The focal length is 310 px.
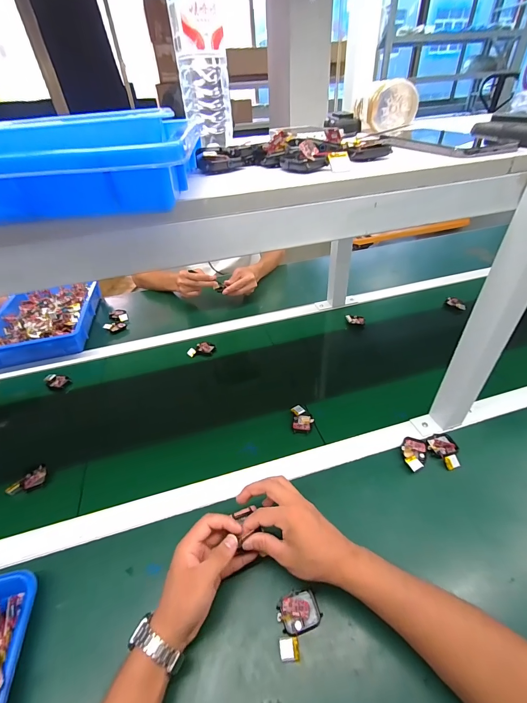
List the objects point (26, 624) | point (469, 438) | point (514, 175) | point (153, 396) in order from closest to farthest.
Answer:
1. point (514, 175)
2. point (26, 624)
3. point (469, 438)
4. point (153, 396)

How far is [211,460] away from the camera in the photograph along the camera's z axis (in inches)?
22.46

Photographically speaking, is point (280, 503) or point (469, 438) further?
point (469, 438)

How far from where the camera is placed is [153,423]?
1.300m

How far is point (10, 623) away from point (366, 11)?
3.252ft

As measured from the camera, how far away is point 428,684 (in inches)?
12.63

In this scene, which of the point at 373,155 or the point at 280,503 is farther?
the point at 280,503

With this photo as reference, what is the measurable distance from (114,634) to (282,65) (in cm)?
281.7

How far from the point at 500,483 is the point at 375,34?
29.43 inches

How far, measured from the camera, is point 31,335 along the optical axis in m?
0.734

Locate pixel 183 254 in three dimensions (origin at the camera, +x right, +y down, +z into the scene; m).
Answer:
(-0.075, -0.092, 0.298)

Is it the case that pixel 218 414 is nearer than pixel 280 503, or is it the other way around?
pixel 280 503

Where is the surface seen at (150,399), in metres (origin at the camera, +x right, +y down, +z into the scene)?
(-0.471, 0.200, 1.307)

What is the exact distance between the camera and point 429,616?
0.311m

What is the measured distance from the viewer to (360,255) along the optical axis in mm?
1100

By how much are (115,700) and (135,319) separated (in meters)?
0.746

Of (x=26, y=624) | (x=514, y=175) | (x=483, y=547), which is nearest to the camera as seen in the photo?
(x=514, y=175)

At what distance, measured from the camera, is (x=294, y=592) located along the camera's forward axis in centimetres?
38.3

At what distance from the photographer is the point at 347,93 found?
587mm

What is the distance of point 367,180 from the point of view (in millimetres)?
304

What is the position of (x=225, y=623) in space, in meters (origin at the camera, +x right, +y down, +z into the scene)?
(-0.044, 0.318, 0.367)

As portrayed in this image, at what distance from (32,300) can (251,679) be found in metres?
0.994

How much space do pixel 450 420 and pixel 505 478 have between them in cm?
10.5
